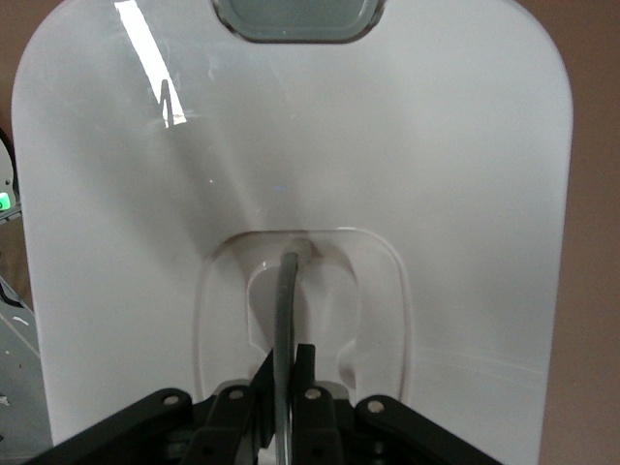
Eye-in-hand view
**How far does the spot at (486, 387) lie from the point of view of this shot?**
17.4 cm.

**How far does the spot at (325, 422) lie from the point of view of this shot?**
9.8 cm.

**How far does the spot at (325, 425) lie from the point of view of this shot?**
9.6 cm.

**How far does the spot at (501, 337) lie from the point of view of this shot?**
16.9 cm.

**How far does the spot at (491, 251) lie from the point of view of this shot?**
16.0 cm.

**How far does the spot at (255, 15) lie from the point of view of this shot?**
13.4 cm.

